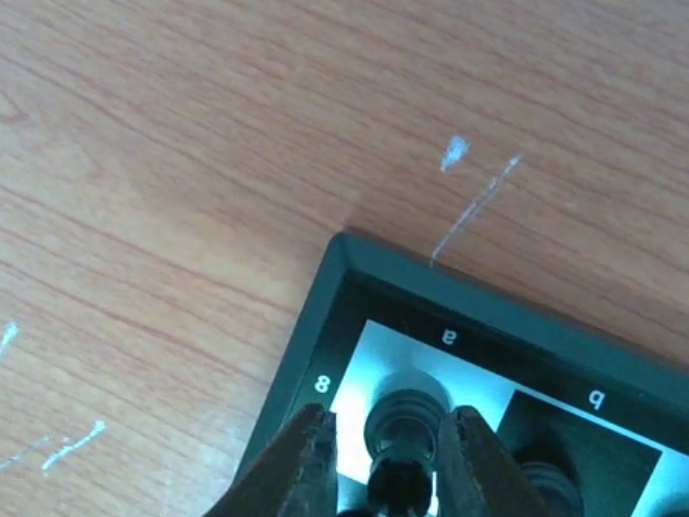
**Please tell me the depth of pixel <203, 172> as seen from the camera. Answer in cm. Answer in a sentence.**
I'd estimate 14.3 centimeters.

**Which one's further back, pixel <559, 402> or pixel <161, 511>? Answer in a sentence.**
Pixel <161, 511> is further away.

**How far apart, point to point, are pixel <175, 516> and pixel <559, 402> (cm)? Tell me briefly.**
Around 9.8 centimeters, point to point.

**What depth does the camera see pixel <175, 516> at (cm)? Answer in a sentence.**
It's 15.4 centimeters away.

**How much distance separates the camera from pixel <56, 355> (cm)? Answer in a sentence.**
Its depth is about 15.4 centimeters.

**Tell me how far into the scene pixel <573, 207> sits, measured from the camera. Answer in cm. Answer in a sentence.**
It's 13.0 centimeters away.

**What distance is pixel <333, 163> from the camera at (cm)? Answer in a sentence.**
I'd estimate 13.8 centimeters.

